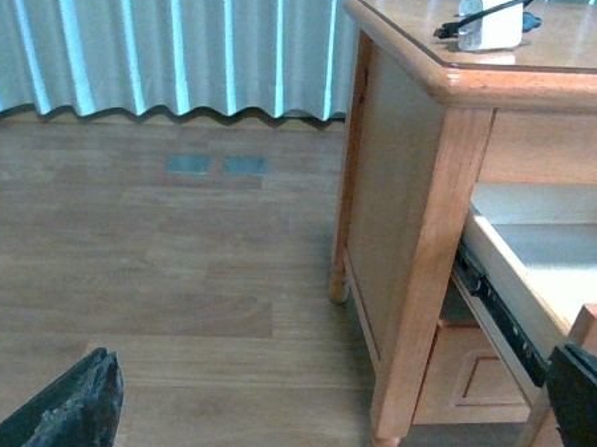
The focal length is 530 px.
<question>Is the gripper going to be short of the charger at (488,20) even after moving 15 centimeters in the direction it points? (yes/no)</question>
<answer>Yes</answer>
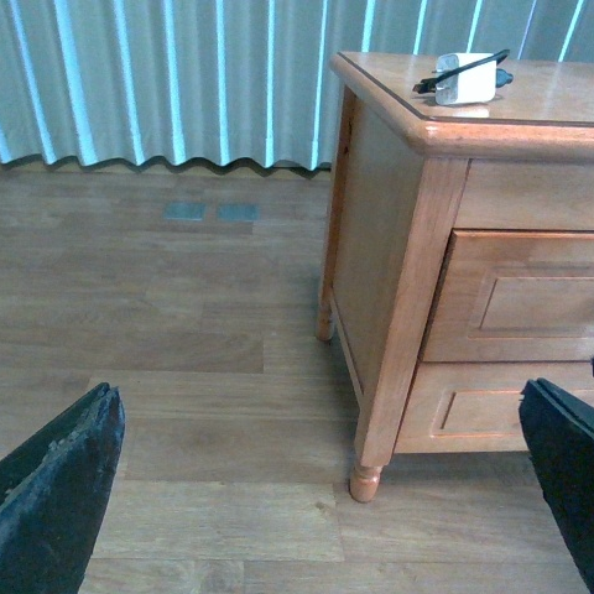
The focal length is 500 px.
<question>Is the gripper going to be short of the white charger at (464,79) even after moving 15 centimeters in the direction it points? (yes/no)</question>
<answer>Yes</answer>
